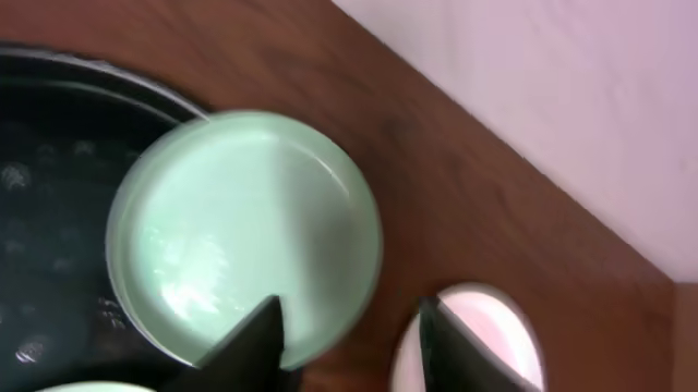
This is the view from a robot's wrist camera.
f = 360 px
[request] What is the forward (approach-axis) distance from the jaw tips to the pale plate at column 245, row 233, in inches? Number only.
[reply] 6.7
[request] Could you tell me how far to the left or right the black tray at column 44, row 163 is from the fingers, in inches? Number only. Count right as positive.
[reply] -8.2
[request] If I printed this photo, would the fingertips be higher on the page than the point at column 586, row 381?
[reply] yes
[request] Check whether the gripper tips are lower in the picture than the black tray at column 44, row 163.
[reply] yes
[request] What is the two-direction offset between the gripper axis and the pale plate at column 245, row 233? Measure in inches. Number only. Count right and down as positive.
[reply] (-3.2, 2.9)
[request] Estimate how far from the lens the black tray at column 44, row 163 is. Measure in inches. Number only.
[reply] 9.4
